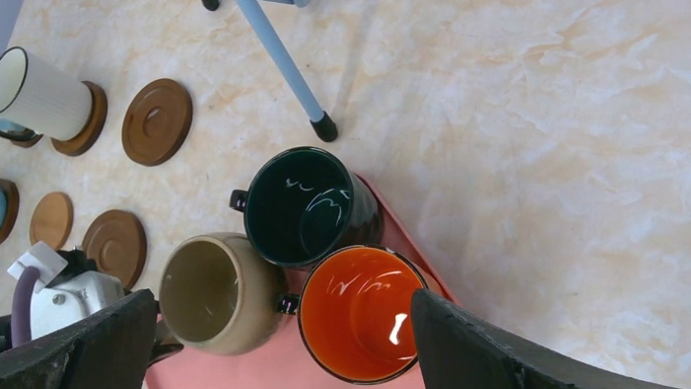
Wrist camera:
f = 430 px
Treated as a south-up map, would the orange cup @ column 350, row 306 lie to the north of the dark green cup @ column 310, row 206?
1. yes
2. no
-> 1. yes
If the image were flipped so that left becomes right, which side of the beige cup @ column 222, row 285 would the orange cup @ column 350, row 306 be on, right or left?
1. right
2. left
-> 2. left
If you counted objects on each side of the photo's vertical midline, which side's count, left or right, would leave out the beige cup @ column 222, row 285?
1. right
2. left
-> 1. right
